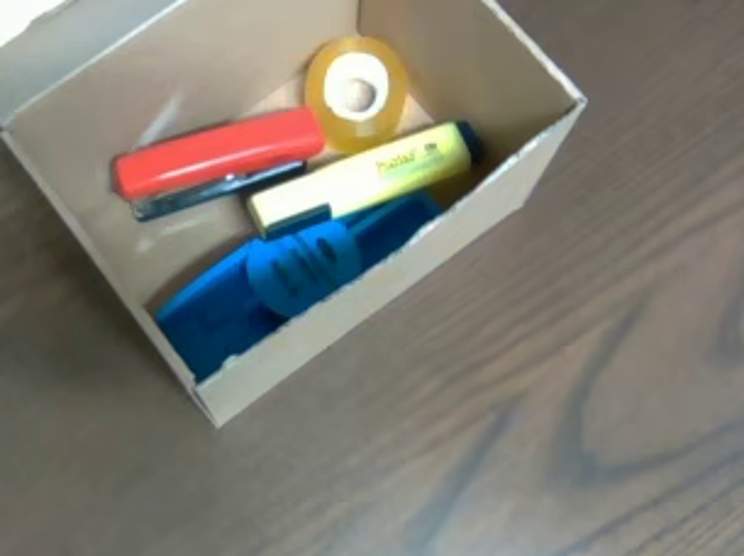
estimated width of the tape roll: 0.050 meters
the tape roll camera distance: 0.401 meters
